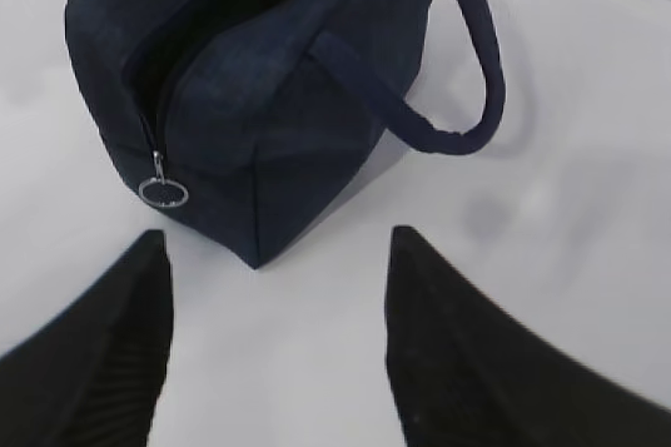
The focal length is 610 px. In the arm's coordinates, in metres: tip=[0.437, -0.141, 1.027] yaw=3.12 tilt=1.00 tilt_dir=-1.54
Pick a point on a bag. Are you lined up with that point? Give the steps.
Bag: pixel (292, 114)
Going straight down, the gripper lands at: (309, 444)
Gap right in the image ≈ 0.001 m
Gap up in the image ≈ 0.129 m
Image right, in the arm's axes = (cos(yaw), sin(yaw)) = (cos(3.12), sin(3.12)) = (-1.000, 0.022)
Image up, in the arm's axes = (-sin(yaw), cos(yaw)) = (-0.022, -1.000)
Move = gap right × image right + gap up × image up = 0.001 × (-1.000, 0.022) + 0.129 × (-0.022, -1.000) = (-0.004, -0.129) m
Goal = tip + move = (0.437, -0.141) + (-0.004, -0.129) = (0.433, -0.270) m
Length of the move = √((-0.004)² + (-0.129)²) = 0.129 m
Lined up (within 0.02 m)? 0.129 ≥ 0.02, so no
